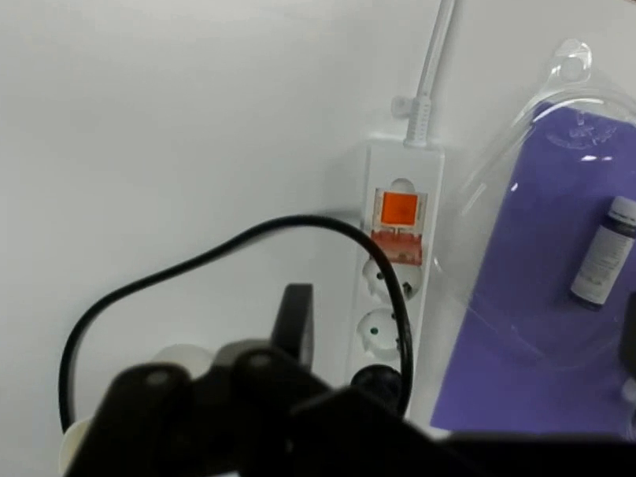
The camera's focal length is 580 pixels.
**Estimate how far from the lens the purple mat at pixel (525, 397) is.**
17.2 inches

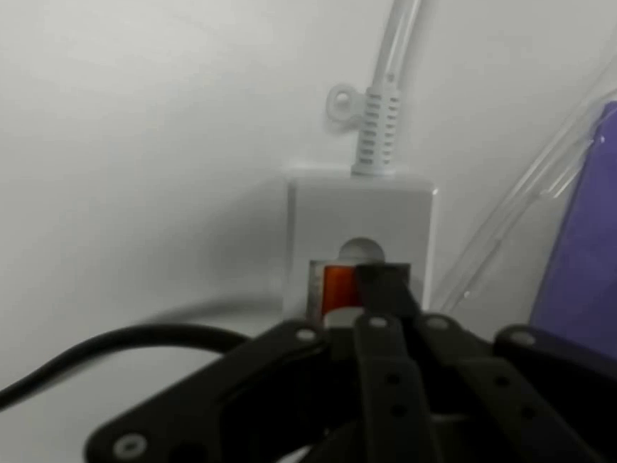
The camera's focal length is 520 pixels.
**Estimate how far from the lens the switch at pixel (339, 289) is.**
6.9 inches

